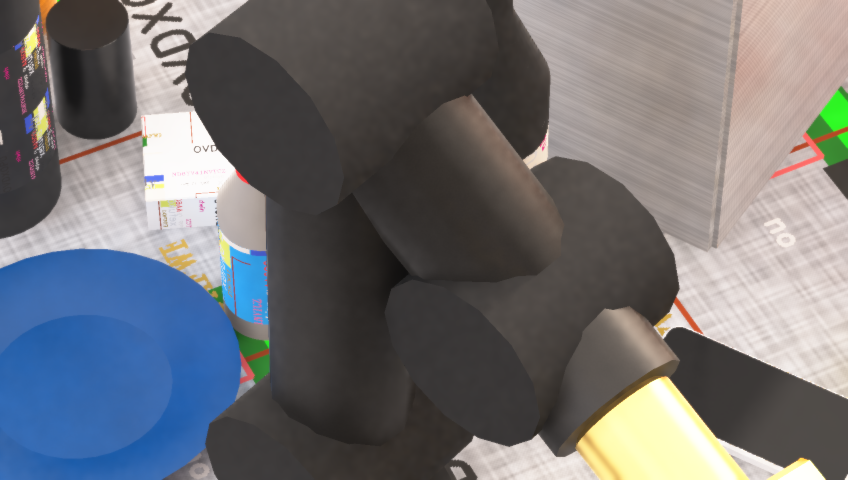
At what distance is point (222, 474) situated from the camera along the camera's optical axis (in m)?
1.73

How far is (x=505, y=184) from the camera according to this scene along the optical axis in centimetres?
153.0

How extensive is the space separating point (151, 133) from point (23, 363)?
18.0 centimetres

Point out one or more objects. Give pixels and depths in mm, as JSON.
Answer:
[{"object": "cylinder", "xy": [91, 67], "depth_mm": 1964}]

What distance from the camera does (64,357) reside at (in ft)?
6.21

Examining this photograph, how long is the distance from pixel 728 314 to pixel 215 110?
513 mm

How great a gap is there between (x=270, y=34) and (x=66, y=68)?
541mm

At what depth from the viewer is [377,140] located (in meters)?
1.47

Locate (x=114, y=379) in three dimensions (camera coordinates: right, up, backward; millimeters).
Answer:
(-183, -82, -1880)

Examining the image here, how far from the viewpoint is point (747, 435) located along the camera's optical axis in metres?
1.85

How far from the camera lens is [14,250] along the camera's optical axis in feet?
6.40

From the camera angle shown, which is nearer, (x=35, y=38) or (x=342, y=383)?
(x=342, y=383)

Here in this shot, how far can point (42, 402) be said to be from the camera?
73.57 inches

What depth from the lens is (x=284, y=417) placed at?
5.494ft

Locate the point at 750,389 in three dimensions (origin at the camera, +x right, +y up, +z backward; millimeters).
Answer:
(192, -88, -1870)

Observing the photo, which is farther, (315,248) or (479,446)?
(479,446)

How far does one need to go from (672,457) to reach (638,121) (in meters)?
0.40
